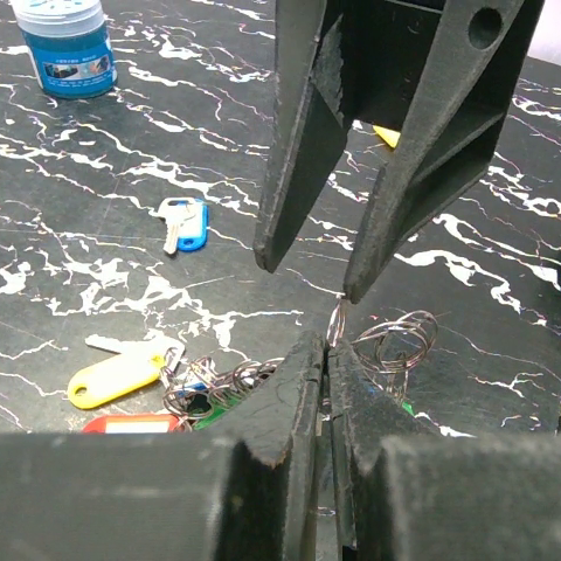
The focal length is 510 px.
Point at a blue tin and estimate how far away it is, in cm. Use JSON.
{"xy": [63, 47], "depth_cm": 39.3}
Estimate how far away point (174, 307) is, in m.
0.297
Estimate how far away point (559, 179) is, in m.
0.429
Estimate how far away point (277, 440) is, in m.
0.073
